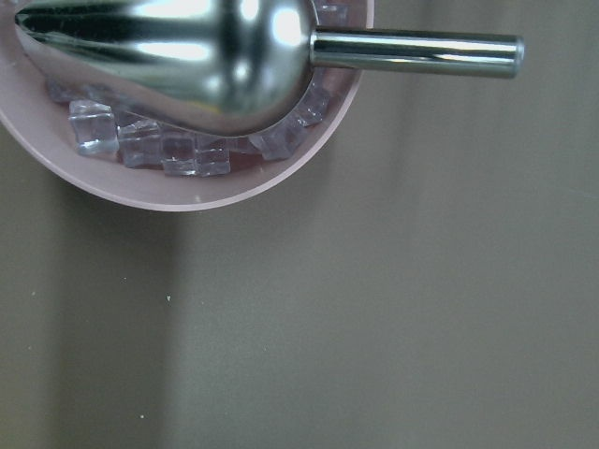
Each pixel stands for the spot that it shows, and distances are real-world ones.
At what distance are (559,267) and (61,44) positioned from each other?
374 mm

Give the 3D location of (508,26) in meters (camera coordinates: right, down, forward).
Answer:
(0.153, -0.145, 0.317)

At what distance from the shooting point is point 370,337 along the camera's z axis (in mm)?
346

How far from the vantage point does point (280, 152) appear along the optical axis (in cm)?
25.1

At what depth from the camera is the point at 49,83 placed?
246 mm

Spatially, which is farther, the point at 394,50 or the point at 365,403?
the point at 365,403

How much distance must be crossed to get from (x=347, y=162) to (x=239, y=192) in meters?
0.120

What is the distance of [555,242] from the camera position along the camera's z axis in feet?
1.129

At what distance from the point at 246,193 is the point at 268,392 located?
0.636ft

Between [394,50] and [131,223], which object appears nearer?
[394,50]

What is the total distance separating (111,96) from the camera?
233 millimetres

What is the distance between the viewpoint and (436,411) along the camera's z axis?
0.359 meters

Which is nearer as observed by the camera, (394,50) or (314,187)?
(394,50)

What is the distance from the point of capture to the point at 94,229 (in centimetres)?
31.9

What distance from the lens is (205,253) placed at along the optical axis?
0.327 meters

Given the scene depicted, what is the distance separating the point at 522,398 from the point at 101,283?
1.157ft

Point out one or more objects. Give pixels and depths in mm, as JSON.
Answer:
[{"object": "steel scoop", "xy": [188, 56], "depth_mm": 206}]

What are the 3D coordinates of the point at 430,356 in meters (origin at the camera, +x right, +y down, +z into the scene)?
(0.106, 0.109, 0.351)
